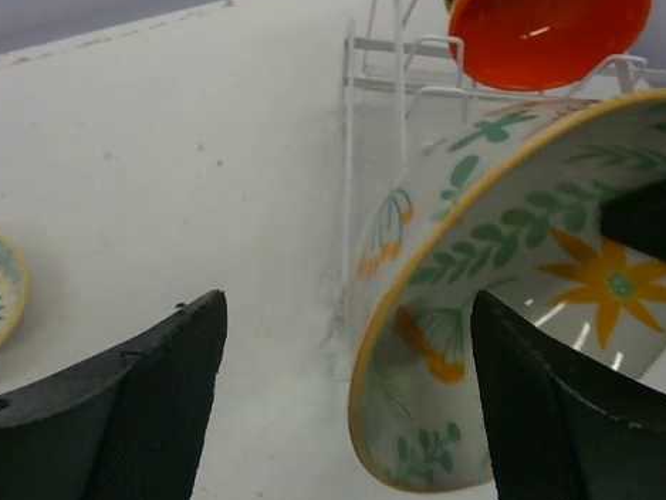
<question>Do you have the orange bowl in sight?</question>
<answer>yep</answer>
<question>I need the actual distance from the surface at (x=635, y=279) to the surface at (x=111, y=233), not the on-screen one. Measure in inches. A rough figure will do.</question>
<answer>19</answer>
